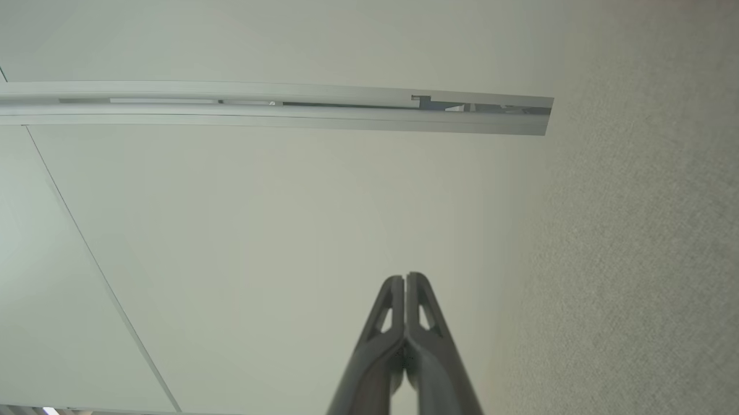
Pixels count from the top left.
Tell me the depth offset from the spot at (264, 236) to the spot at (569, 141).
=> Estimated -534 millimetres.
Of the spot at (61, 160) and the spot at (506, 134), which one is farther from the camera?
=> It would be the spot at (61, 160).
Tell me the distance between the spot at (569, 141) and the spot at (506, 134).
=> Around 392 millimetres, point to point.
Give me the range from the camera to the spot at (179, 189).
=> Somewhere near 809 millimetres.
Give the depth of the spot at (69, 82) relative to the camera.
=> Roughly 739 millimetres from the viewpoint.
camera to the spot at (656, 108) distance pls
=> Close to 193 millimetres.
